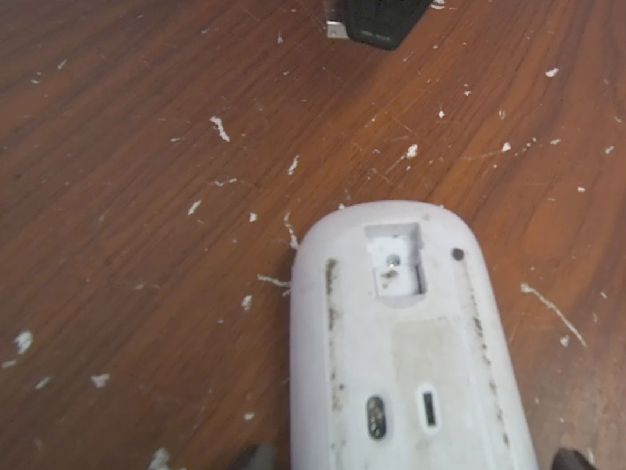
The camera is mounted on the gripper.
Do you think the white mouse @ (406, 369) or point (569, 257) is closer to the camera?
white mouse @ (406, 369)
What depth would a depth sensor at the camera report for point (160, 378), in m? Number only.
0.121
For this image, is the camera closer to point (479, 414) or not, when compared with point (388, 270)?
Yep.
